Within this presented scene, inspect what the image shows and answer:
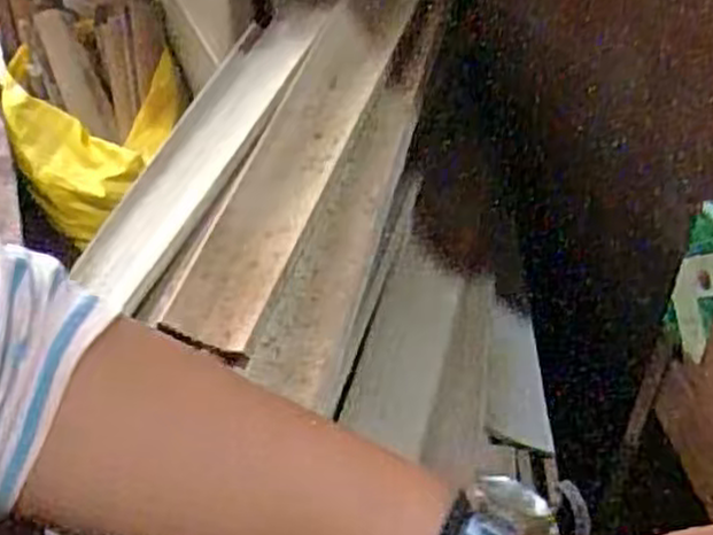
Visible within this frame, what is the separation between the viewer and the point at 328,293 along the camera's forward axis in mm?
594

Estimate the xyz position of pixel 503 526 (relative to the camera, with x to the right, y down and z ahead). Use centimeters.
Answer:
(4.9, 8.8, 30.2)

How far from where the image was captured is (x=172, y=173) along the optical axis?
0.67 metres

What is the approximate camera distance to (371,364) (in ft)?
2.37

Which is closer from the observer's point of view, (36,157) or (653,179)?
(653,179)

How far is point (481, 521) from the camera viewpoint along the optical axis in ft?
0.99

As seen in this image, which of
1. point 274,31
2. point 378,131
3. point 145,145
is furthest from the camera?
point 145,145

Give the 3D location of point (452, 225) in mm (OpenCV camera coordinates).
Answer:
(73, -32, 689)

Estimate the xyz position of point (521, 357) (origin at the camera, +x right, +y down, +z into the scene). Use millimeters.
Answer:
(129, 72, 708)

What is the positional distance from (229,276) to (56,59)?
0.62m

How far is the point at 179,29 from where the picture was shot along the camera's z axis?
109.2 cm

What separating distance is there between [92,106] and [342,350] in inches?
25.14

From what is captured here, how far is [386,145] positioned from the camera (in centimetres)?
64.0

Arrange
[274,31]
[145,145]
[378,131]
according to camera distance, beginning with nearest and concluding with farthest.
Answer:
[378,131]
[274,31]
[145,145]

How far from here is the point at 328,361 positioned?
577 millimetres

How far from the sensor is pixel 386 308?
2.332ft

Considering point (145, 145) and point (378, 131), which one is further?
point (145, 145)

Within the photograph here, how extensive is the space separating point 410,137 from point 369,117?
35 mm

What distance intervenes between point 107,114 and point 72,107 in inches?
2.26

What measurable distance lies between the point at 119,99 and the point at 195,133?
1.258ft

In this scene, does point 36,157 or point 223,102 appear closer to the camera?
point 223,102

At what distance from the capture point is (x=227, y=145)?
0.66m

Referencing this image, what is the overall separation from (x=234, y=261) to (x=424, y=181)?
6.59 inches
